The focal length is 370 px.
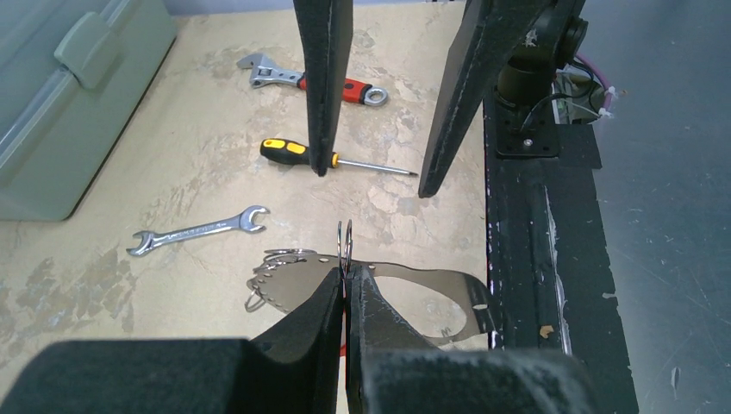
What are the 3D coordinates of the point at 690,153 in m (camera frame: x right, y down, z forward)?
(0.348, -0.061, 0.399)

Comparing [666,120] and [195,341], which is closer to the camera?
[195,341]

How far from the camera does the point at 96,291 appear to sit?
1.368 ft

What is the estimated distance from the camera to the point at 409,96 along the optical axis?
0.512m

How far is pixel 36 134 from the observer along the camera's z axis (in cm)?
41.7

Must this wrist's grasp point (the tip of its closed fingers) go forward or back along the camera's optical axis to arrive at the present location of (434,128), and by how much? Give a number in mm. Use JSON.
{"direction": "back", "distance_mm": 29}

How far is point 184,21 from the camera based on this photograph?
0.691 m

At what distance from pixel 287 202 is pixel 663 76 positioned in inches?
19.48

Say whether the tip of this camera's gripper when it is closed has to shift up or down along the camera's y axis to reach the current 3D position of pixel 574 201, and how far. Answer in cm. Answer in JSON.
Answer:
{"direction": "up", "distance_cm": 3.4}

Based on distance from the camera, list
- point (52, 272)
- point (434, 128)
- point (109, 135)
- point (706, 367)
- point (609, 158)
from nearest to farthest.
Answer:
point (434, 128) < point (706, 367) < point (609, 158) < point (52, 272) < point (109, 135)

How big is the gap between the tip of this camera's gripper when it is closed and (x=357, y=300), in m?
0.041

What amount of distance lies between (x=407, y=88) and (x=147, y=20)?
0.429 meters

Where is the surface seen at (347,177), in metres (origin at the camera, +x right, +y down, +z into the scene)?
(-0.029, -0.040, 0.453)

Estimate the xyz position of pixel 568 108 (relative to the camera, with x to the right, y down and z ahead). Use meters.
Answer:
(0.244, -0.126, 0.455)

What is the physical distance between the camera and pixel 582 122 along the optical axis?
441 millimetres

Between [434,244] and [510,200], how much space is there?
9.9 centimetres

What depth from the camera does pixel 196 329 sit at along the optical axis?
379 millimetres

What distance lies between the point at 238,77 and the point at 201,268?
0.323m

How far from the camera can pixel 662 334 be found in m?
0.314

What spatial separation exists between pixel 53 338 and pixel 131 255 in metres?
0.110

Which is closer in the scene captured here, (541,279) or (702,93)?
(541,279)

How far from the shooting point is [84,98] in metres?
0.473

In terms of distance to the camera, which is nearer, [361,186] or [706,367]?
[706,367]

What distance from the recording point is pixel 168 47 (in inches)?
25.08

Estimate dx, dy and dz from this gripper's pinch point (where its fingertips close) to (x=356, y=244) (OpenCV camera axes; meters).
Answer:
(-0.008, 0.013, 0.257)

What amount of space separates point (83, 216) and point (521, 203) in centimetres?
54.3

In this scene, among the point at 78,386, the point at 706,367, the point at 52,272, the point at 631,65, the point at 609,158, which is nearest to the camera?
the point at 78,386
